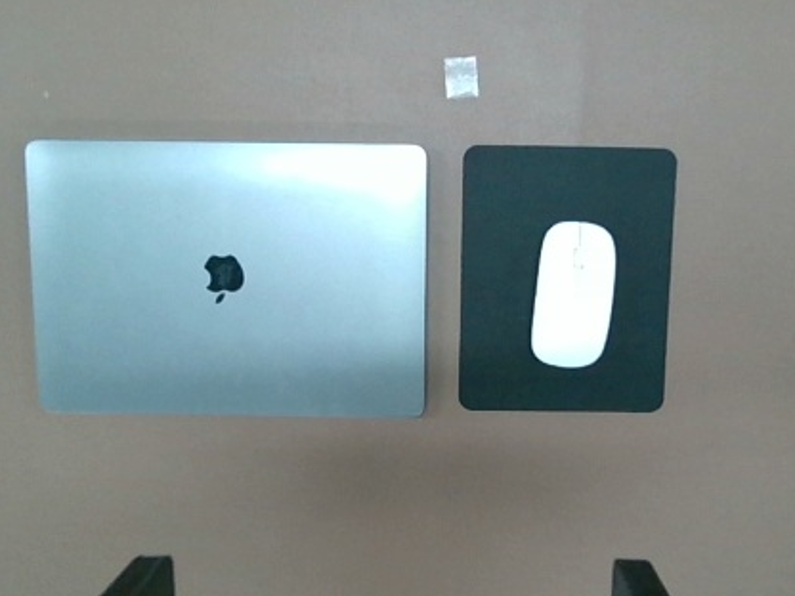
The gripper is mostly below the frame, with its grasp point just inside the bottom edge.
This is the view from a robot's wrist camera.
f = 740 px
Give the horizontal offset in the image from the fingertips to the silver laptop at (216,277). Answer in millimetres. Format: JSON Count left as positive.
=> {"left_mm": 163}
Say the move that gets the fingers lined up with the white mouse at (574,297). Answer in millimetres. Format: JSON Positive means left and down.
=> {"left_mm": -113, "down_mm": -26}
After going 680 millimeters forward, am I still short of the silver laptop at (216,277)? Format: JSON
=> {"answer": false}
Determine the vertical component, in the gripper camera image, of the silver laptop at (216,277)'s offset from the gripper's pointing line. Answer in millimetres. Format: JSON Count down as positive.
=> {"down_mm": -41}
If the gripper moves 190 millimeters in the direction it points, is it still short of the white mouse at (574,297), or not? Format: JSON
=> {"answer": true}
